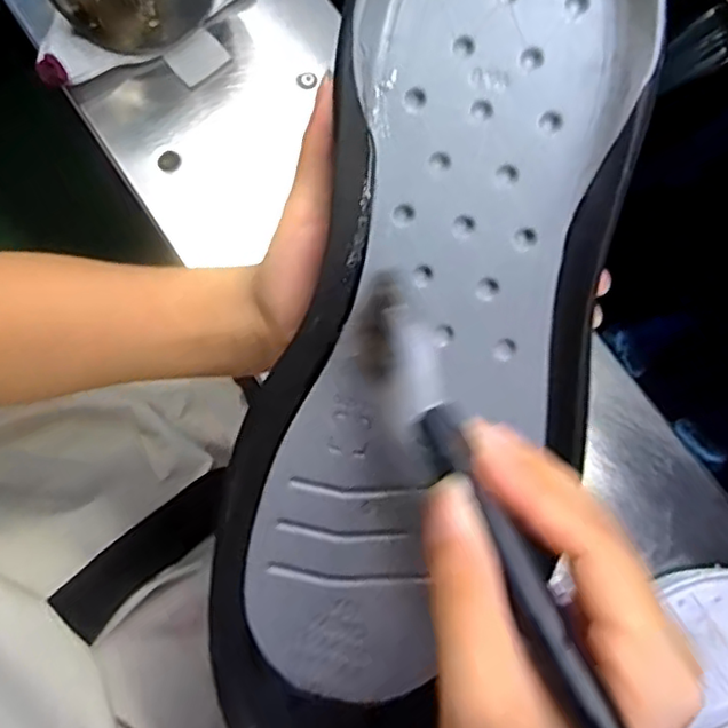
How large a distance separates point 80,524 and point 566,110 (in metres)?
0.334

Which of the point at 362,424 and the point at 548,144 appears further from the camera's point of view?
the point at 362,424

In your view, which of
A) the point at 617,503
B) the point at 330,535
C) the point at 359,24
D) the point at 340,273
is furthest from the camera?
the point at 617,503

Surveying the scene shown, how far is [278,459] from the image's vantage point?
0.293 metres

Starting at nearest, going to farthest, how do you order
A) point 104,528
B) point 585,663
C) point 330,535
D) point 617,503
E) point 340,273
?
1. point 585,663
2. point 340,273
3. point 330,535
4. point 104,528
5. point 617,503

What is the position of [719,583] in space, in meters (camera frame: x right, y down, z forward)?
(0.240, 0.141, 0.517)

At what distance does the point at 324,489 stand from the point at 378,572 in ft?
0.126

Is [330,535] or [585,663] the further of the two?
[330,535]

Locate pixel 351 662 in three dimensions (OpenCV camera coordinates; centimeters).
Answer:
(-0.5, 11.2, 30.0)

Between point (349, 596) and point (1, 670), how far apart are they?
13.1 centimetres

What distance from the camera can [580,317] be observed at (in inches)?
10.12

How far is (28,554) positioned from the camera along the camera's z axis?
0.384 meters

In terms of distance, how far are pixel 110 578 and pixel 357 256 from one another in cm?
24.1

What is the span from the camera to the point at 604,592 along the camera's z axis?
0.198 metres

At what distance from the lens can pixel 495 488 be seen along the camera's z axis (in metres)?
0.213

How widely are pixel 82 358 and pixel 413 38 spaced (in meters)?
0.198

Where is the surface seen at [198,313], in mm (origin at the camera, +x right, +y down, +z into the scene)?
(-71, -24, 305)

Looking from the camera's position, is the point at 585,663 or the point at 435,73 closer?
the point at 585,663

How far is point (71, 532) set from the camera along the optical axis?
0.406 m

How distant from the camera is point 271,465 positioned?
0.962 ft

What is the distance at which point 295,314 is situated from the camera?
0.280 meters

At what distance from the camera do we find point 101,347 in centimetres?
31.5

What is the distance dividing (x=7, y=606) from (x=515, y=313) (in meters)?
0.238
